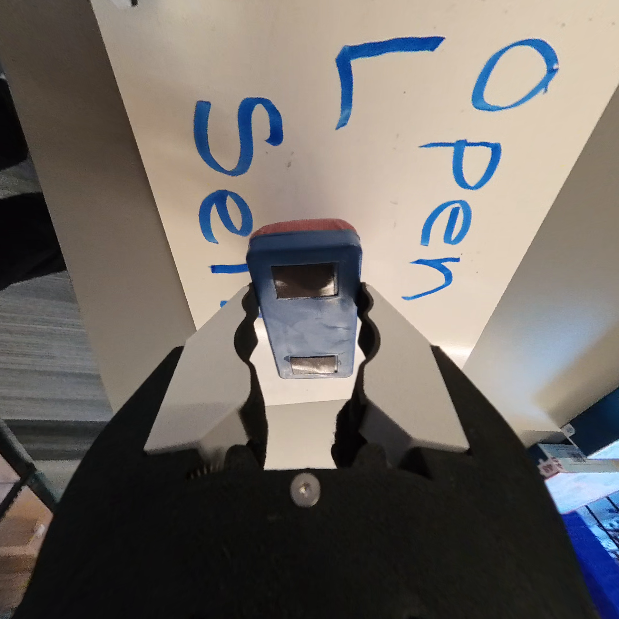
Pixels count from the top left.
How far away from the viewer does the spot at 104,310 sit? In inches, please. Tell me briefly.
6.8 in.
Depth reading at the spot at 127,323? In inches, please. Tell me briefly.
Somewhere near 7.1 in.
Along the optical axis, what's the offset from the spot at 239,31 to the spot at 582,322? In inches, please. Tell me briefly.
5.0 in.
Range to the spot at 575,91? In inches, please. Tell me briefly.
It's roughly 5.0 in from the lens.
